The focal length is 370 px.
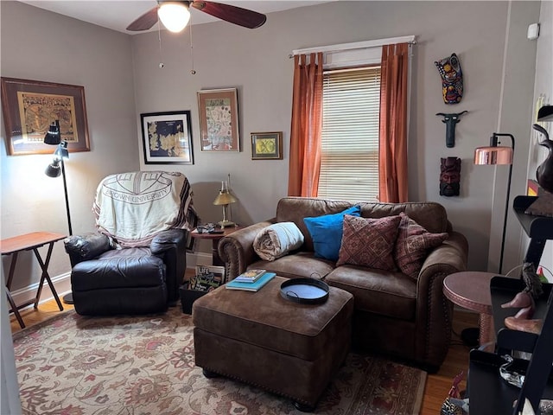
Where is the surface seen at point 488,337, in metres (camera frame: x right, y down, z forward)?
(1.16, 0.71, 2.01)

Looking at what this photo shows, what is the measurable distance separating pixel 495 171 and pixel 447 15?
1.28 metres

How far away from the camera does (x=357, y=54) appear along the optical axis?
3.21 meters

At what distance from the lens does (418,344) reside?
228 centimetres

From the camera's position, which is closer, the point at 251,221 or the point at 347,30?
the point at 347,30

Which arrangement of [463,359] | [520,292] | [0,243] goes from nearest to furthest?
[520,292] → [463,359] → [0,243]

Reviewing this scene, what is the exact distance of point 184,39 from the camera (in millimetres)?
3951

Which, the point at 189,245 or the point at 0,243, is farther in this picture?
the point at 189,245

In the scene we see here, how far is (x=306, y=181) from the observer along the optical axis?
3.52 metres

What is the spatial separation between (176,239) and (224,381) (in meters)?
1.36

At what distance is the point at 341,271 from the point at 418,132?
1406 mm

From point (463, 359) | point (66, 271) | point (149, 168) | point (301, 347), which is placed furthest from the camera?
point (149, 168)

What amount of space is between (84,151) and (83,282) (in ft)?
4.93

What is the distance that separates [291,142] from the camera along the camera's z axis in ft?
11.5

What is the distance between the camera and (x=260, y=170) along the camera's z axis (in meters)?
3.83

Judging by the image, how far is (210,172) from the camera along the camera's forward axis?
411 cm

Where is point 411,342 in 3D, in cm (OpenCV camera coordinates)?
(85, 85, 231)

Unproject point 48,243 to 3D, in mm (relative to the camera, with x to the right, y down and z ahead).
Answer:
(-1906, 300, 3084)

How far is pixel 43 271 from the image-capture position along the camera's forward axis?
3.17 m

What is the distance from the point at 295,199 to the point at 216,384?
172 cm

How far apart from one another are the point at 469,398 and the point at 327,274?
1.64 meters

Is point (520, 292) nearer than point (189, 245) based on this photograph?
Yes

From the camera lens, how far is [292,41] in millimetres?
3469
